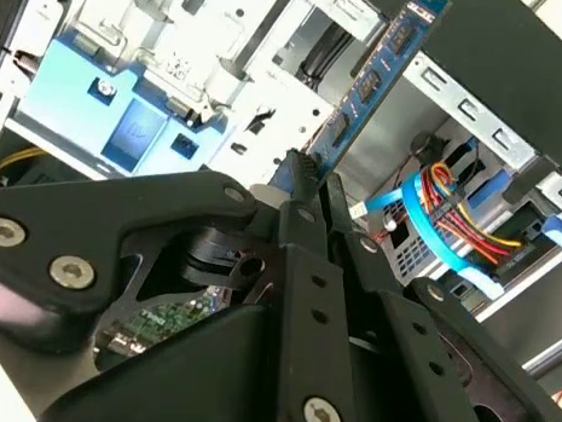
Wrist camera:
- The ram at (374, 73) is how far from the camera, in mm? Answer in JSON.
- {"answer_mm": 149}
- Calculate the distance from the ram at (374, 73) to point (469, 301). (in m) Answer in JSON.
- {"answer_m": 0.183}
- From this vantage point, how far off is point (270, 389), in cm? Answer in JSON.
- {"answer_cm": 6.9}
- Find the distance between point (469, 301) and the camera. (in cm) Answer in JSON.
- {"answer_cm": 28.1}
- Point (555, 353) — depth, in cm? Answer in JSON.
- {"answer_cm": 30.3}
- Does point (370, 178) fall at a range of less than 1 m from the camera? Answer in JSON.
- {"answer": true}
